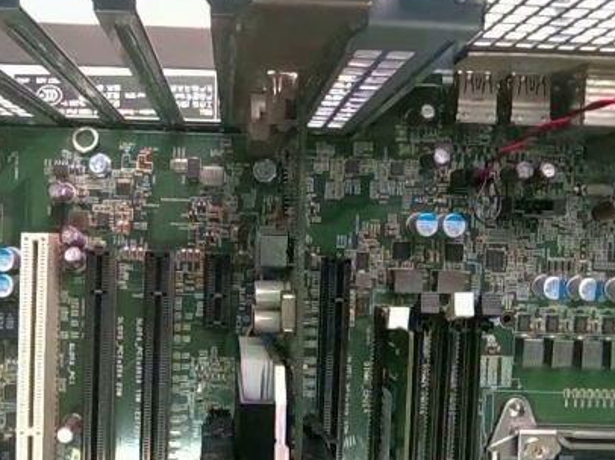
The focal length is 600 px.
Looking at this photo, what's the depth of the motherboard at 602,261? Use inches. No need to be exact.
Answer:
Approx. 9in.
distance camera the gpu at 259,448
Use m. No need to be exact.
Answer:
Approx. 0.13m.
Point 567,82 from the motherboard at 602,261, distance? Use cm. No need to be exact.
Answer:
Approx. 7cm.
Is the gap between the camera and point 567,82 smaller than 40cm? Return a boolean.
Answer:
True
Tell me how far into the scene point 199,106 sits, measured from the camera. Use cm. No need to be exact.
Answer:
Approx. 18cm.
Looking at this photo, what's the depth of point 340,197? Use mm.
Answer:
Approx. 216mm.
